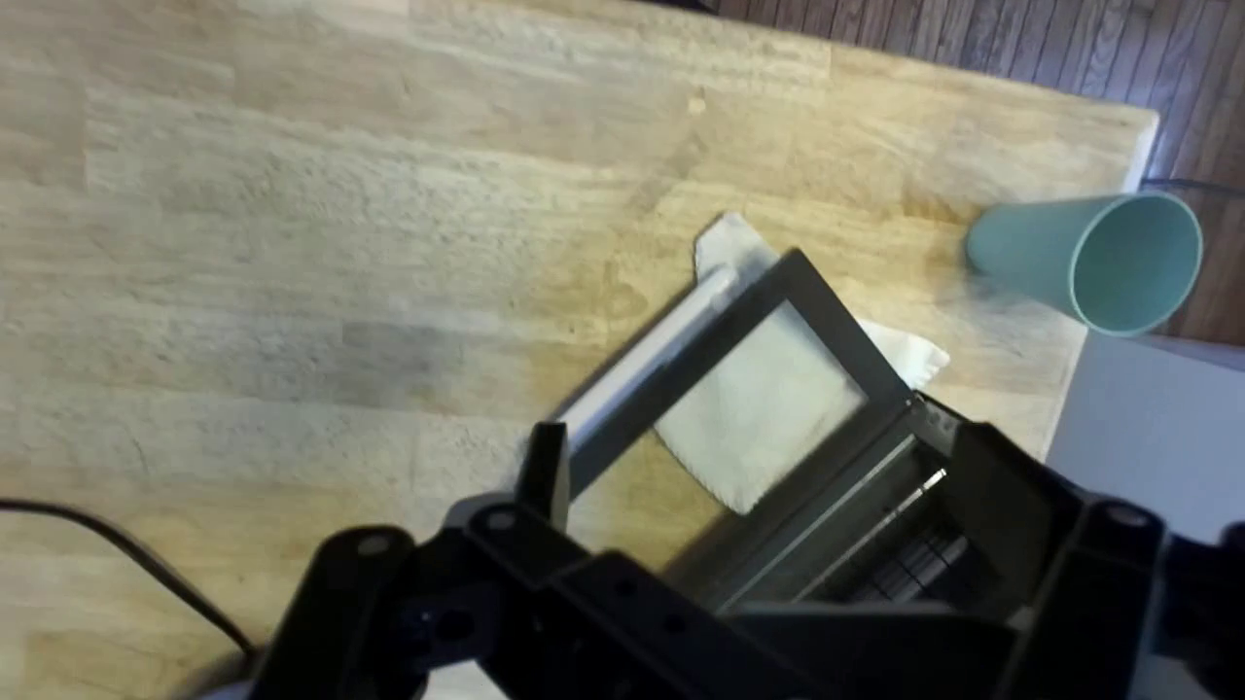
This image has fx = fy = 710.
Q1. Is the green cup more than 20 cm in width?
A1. No

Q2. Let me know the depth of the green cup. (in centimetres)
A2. 47.4 cm

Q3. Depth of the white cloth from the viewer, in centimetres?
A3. 54.1 cm

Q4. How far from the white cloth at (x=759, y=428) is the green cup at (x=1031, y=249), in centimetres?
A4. 22.1 cm

